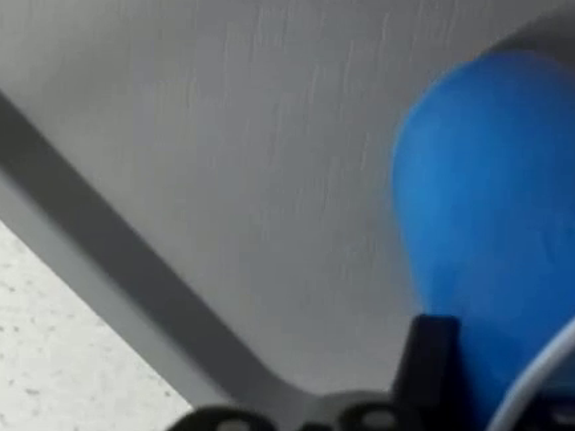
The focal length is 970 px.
Q: Looking at this photo, would you say the spot at (538, 177) is nearer to the camera than the spot at (369, 227)? Return a boolean.
A: true
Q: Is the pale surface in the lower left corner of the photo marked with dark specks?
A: Yes, the pale surface has dark specks.
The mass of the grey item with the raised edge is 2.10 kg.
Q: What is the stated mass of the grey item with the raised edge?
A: The stated mass of the grey item is 2.10 kg.
Q: Could you estimate how far the grey tray at (182, 59) is from the camera?
A: 10.2 in
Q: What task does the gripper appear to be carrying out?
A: Picking up or placing an object
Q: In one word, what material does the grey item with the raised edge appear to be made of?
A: Plastic
